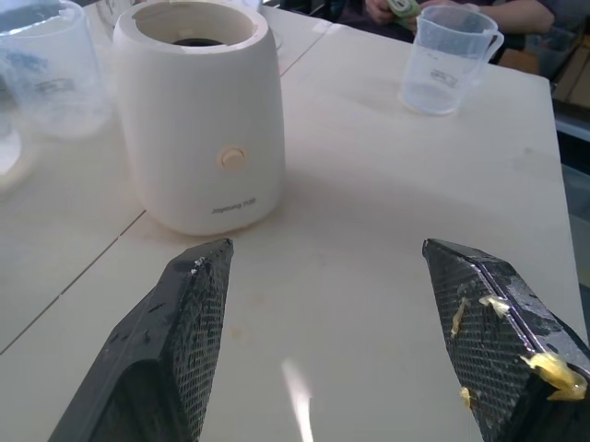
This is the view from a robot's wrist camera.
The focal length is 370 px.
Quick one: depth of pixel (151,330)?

About 6.1 centimetres

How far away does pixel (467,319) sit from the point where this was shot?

About 7.7 centimetres

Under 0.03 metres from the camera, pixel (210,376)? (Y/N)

N

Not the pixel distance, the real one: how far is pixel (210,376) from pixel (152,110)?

About 20.3 centimetres

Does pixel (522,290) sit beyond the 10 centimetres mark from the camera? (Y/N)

N

